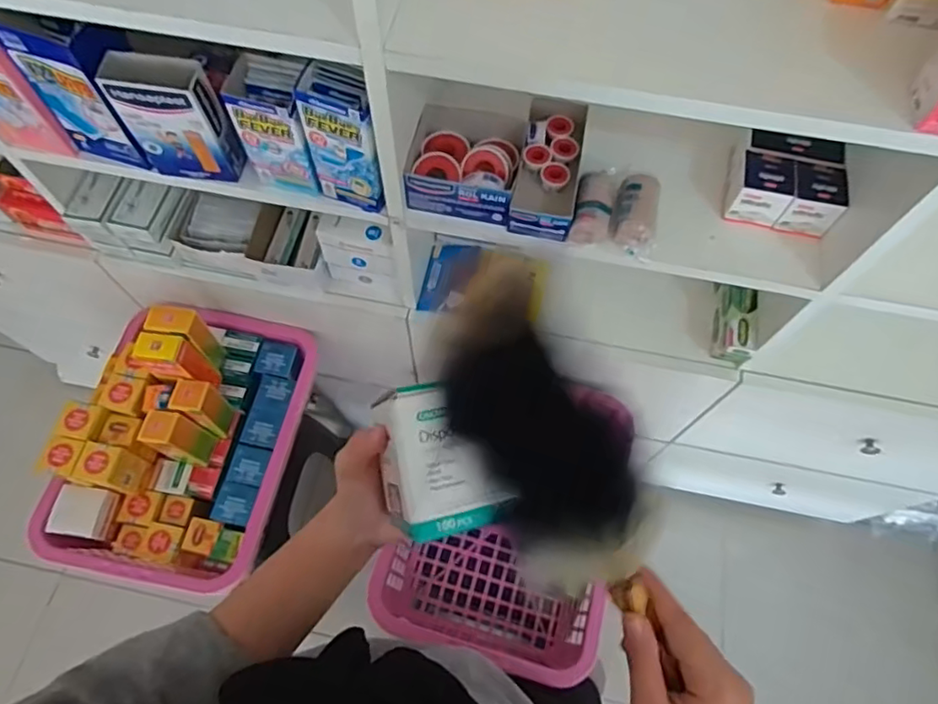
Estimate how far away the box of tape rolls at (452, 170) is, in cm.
67.8
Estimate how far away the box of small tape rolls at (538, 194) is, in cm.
68.9
